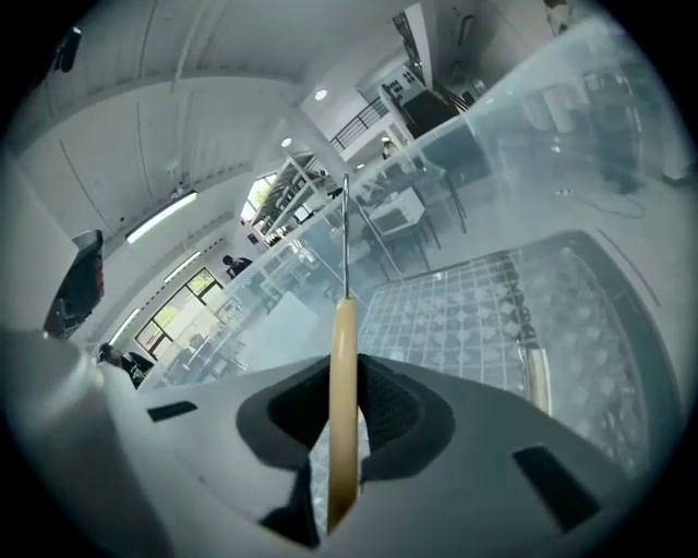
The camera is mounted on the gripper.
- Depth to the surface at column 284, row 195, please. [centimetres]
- 235.8 centimetres
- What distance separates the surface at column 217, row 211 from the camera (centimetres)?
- 329.7 centimetres
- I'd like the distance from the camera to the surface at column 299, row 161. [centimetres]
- 201.7 centimetres
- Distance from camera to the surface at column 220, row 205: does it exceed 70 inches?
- yes
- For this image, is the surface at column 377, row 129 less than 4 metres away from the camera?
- no
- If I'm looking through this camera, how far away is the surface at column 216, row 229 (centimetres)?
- 362.6 centimetres
